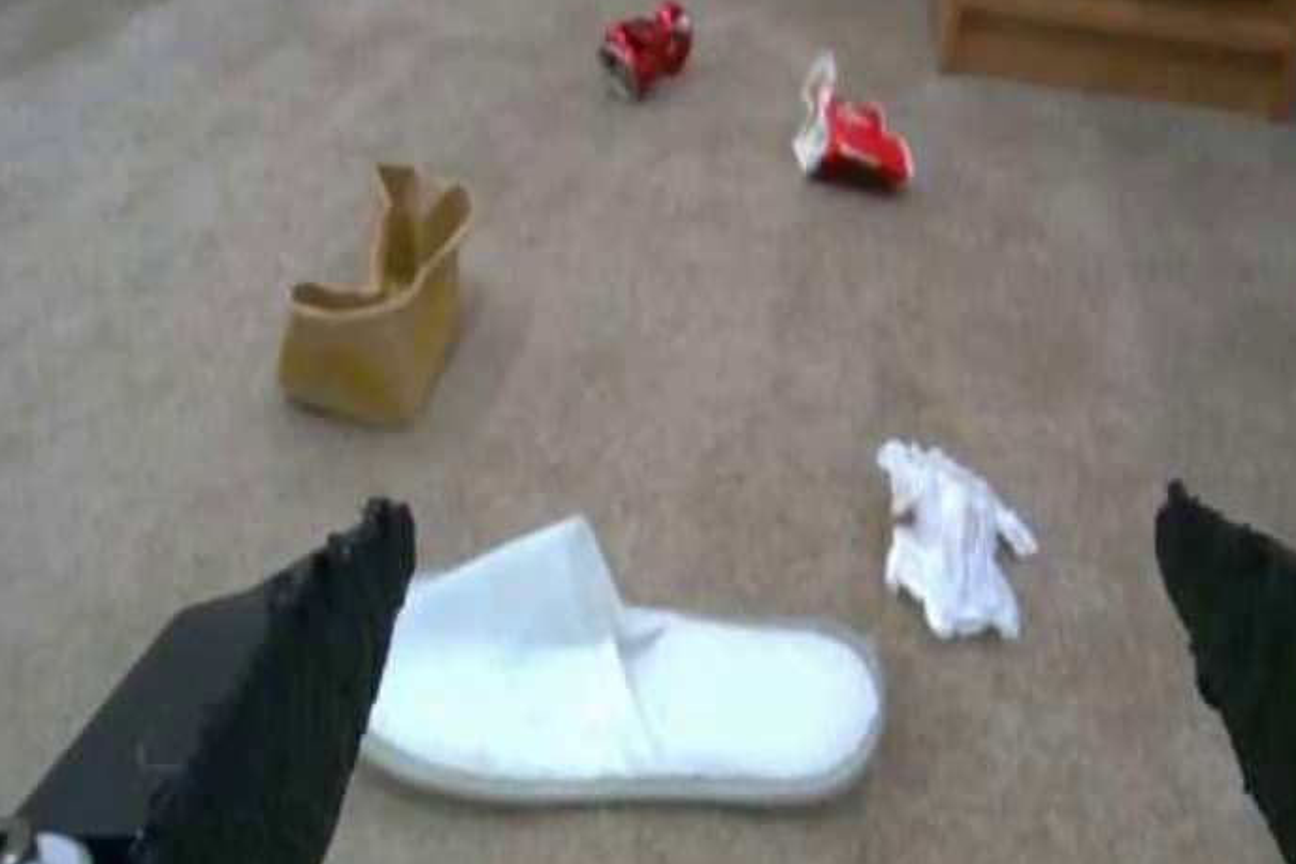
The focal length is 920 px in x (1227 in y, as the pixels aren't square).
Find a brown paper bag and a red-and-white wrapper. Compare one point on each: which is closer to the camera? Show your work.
Brown paper bag: pixel (379, 315), depth ≈ 54.5 cm
Red-and-white wrapper: pixel (850, 138), depth ≈ 85.1 cm
Compare the depths: 54.5 < 85.1
Closer: brown paper bag
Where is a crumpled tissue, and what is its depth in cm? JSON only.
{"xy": [952, 539], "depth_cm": 53.2}
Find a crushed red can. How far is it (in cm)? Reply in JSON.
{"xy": [647, 44], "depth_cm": 97.7}
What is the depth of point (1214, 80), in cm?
106.5
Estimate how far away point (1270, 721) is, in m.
0.103
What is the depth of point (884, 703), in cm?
44.1
